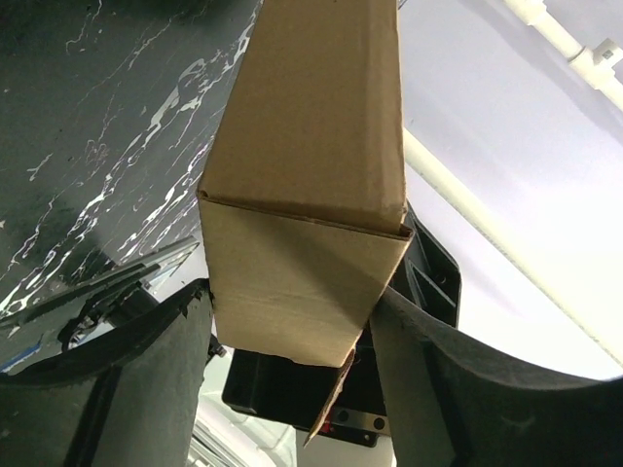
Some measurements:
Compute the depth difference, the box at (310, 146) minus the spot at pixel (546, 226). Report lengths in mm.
Approximately -701 millimetres
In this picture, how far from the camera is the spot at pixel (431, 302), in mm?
Approximately 225 millimetres
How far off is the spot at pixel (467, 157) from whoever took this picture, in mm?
Approximately 788 millimetres
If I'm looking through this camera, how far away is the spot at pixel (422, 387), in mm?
Approximately 88 millimetres
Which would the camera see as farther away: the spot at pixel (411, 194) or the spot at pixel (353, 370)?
The spot at pixel (411, 194)
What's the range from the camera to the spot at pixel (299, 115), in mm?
Approximately 103 millimetres
